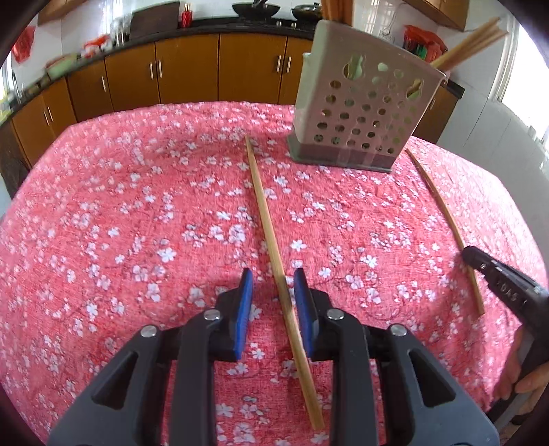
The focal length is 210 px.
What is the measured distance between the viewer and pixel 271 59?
3.123 ft

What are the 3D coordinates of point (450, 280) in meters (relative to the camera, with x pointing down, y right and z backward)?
(0.054, 0.171, -0.145)

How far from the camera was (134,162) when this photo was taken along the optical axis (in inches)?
7.33

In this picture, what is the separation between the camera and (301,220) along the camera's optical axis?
166 mm

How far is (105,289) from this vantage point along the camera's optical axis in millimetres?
107

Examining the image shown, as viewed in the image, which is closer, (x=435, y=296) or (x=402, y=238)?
(x=435, y=296)

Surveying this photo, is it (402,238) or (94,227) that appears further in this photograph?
(402,238)

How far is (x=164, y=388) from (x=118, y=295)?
8.8cm

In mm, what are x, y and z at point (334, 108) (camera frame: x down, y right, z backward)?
(-103, 54, -162)

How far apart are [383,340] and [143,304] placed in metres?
0.134

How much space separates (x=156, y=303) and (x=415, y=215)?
24.7 centimetres

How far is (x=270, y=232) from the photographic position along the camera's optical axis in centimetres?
15.0

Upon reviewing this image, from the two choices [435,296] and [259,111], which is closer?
[435,296]

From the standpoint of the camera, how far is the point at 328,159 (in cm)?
21.1

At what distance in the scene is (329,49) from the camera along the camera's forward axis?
0.114m

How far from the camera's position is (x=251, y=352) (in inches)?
4.09

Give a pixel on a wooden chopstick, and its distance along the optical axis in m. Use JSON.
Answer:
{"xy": [268, 219], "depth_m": 0.156}

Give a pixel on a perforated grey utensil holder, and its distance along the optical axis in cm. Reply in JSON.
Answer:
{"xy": [363, 109], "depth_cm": 16.1}

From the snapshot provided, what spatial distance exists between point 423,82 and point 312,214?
0.172 metres
